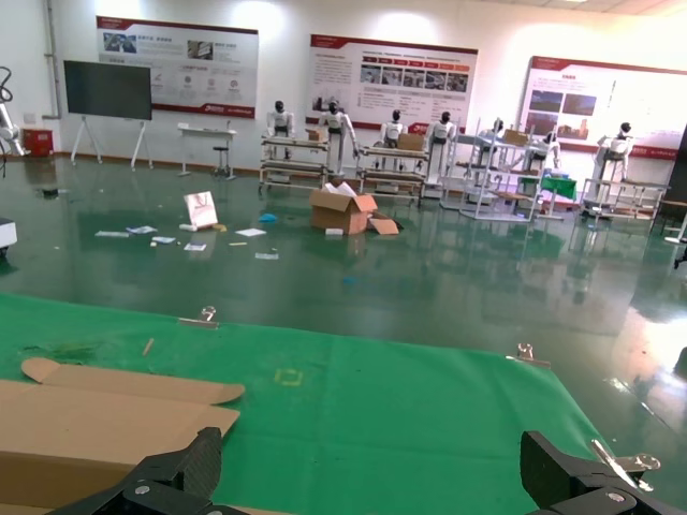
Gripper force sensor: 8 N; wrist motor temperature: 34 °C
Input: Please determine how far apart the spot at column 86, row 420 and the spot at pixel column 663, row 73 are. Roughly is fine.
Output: 8.5 meters
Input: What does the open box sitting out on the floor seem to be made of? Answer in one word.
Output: Cardboard
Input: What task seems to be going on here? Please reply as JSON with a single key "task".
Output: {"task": "unclear; the open gripper is over a green-covered table with a cardboard box on it, and isn't holding anything"}
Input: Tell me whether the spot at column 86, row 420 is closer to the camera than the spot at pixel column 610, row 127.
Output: yes
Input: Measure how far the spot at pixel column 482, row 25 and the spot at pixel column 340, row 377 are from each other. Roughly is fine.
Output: 7.8 meters
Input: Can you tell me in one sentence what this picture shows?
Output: A gripper's two dark fingers reach over a green-covered table with a cardboard box on it, in a large room with a shiny green floor, scattered litter, and a row of humanoid robots standing near wall posters.
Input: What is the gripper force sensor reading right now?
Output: 8 N
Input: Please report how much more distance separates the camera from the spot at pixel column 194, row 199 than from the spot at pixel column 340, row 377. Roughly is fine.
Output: 3.3 meters
